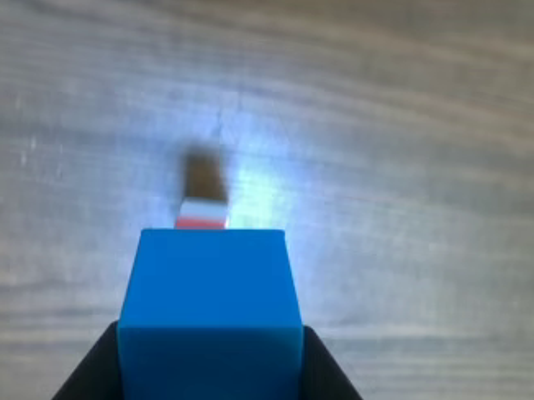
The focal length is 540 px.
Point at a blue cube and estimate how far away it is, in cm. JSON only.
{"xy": [210, 325], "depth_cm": 7.4}
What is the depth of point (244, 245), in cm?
9.1
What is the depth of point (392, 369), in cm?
32.3
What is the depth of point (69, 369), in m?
0.330
